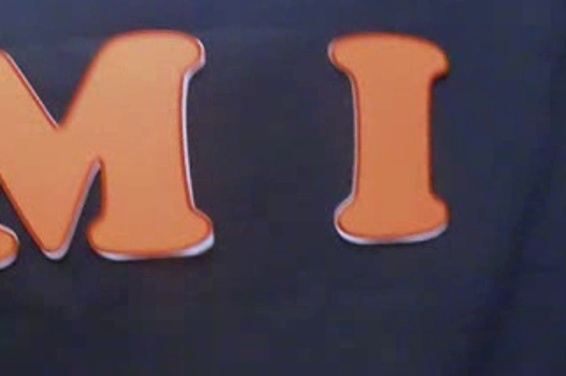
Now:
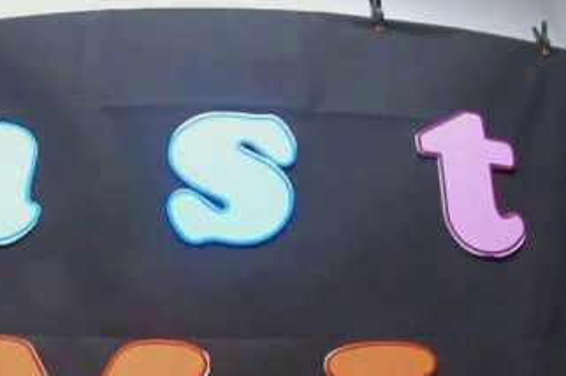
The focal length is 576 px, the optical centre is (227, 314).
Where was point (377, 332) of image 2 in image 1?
[383, 28]
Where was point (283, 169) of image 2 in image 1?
out of view
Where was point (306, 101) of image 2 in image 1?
out of view
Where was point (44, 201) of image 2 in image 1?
out of view
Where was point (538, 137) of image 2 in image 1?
out of view
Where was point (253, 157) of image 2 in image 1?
out of view
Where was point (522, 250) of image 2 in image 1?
out of view
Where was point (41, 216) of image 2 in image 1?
out of view
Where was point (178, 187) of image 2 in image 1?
out of view
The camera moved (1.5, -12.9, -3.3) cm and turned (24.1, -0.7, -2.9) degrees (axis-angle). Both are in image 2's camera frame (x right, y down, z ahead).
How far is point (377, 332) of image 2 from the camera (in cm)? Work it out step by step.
In image 1: (383, 28)
Lens distortion: too large to triangulate
Depth by eye ≈ 77.6 cm
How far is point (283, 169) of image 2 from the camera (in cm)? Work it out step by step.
In image 1: out of view, so can't triangulate
Depth by eye ≈ 82.3 cm
